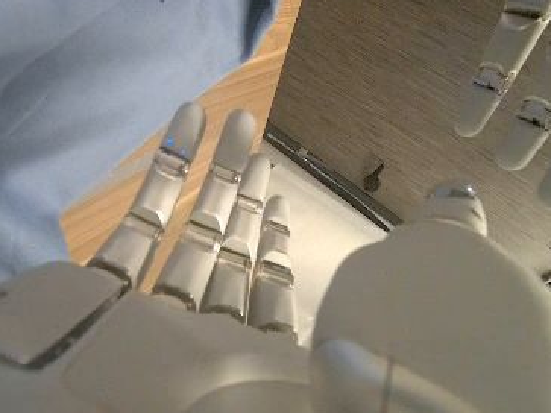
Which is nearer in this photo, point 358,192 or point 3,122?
point 3,122

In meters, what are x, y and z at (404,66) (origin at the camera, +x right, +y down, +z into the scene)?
(0.556, -0.561, 1.588)

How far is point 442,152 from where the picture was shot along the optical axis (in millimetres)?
1617

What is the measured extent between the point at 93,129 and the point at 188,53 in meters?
0.116

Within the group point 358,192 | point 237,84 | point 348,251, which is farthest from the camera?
point 358,192

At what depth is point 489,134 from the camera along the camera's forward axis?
1489 mm

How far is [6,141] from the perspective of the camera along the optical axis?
8.99 inches

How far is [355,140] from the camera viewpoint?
71.71 inches

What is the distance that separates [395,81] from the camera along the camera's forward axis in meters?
1.632

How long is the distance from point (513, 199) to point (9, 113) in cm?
173.9

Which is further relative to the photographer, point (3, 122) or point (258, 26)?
point (258, 26)

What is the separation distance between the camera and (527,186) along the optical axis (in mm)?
1466

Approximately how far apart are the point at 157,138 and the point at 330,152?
63.20 inches

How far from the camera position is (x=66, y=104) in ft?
0.809

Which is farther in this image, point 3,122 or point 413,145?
point 413,145

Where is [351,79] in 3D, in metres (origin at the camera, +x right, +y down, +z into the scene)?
(0.358, -0.561, 1.730)

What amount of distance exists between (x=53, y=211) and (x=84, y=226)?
0.208 ft

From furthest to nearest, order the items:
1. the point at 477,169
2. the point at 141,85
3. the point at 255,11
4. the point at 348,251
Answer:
1. the point at 477,169
2. the point at 348,251
3. the point at 255,11
4. the point at 141,85

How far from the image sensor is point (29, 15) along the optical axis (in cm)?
18.7

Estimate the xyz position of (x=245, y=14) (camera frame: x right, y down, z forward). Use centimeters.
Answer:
(-3.6, -19.5, 39.0)

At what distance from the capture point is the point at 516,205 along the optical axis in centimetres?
150.9

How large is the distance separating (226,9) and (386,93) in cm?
144.9

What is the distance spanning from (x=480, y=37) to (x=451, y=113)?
26.6 centimetres
